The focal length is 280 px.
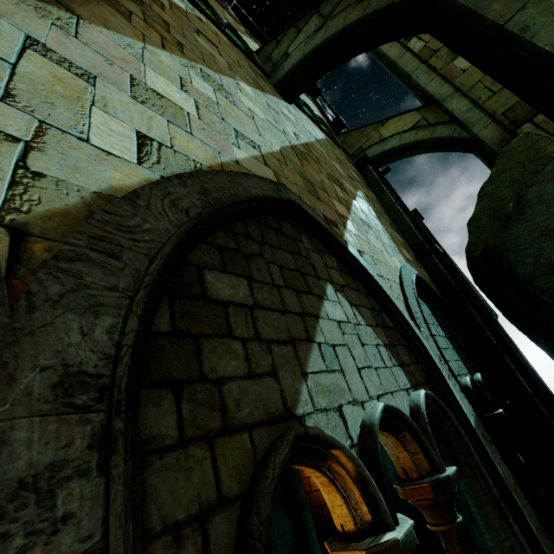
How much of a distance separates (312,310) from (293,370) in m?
0.69

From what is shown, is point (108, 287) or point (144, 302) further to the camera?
point (144, 302)

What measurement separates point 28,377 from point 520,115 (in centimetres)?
1018

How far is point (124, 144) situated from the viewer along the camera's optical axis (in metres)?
1.74

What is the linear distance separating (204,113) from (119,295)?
8.44 feet

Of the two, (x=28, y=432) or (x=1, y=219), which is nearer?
(x=28, y=432)

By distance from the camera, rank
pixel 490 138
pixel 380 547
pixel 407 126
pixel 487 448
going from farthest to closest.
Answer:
pixel 407 126, pixel 490 138, pixel 487 448, pixel 380 547

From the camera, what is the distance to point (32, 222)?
42.9 inches

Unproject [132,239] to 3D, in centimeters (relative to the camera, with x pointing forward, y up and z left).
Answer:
(129, 18, 68)

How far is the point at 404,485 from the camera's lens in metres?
2.12

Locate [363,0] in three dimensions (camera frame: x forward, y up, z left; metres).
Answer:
(5.49, 5.48, -1.71)

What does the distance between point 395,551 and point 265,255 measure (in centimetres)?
189

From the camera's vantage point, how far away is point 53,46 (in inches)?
70.6

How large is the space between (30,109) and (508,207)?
25.3ft

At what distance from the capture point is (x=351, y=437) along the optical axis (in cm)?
178

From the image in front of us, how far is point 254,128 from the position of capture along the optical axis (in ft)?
12.8

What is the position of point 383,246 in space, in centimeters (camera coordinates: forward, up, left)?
(561, 62, -216)

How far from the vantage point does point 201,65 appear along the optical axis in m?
3.80

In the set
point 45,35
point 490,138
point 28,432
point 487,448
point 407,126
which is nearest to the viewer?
point 28,432

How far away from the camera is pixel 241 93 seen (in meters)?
4.46

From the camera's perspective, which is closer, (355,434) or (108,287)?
(108,287)

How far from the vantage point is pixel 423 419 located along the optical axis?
7.80ft

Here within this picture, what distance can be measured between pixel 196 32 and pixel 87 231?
17.2ft
